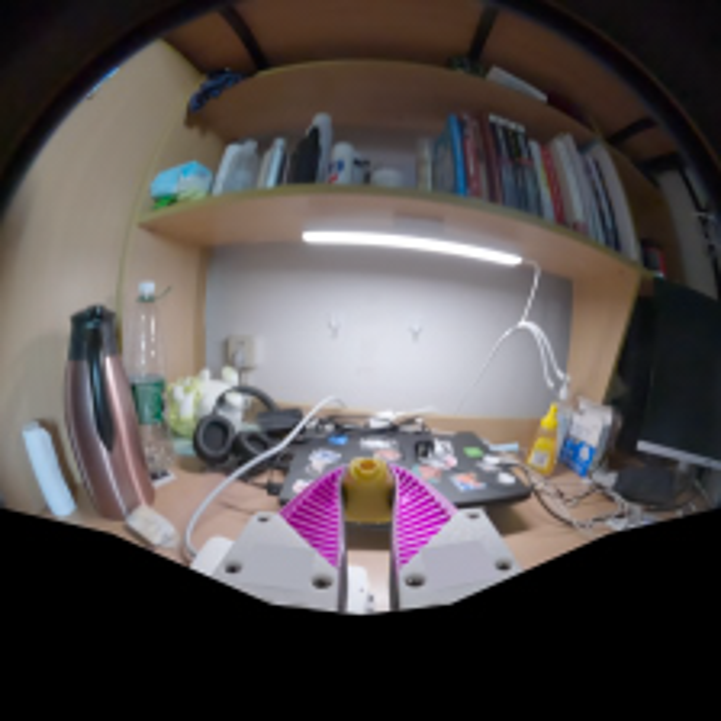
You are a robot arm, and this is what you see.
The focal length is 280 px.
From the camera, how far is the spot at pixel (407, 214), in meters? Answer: 0.39 meters
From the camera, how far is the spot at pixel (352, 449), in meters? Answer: 0.46 meters
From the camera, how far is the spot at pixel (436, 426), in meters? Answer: 0.59 meters
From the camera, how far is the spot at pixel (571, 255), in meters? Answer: 0.40 meters
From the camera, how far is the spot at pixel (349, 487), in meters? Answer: 0.13 meters
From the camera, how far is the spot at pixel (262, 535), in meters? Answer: 0.08 meters
